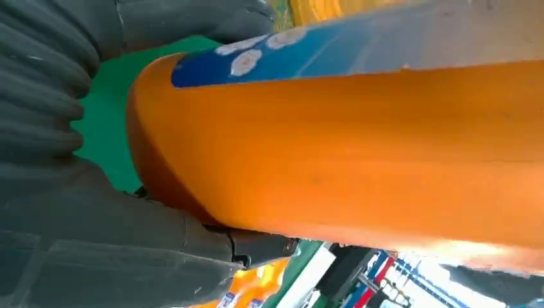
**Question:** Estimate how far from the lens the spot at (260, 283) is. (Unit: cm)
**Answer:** about 46.2 cm

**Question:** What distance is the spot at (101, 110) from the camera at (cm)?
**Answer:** about 21.7 cm

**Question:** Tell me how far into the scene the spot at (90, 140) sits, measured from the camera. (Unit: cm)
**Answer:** about 22.1 cm

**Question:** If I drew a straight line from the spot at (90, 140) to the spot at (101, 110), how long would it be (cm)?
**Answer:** about 2.7 cm

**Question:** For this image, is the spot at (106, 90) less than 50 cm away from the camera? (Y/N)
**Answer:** Y

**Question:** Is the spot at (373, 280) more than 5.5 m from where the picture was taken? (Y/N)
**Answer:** N

